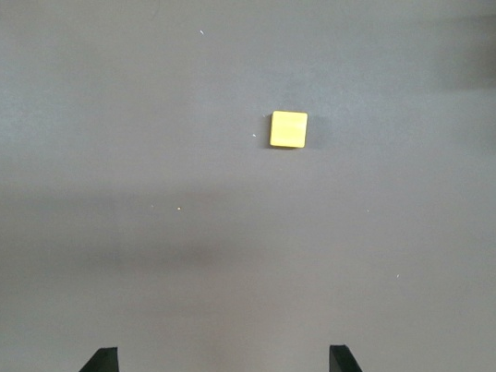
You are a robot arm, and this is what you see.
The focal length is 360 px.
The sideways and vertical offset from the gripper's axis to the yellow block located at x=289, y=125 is 3.0 in to the right and 6.3 in up.
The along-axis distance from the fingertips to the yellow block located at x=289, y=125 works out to 15.1 in.
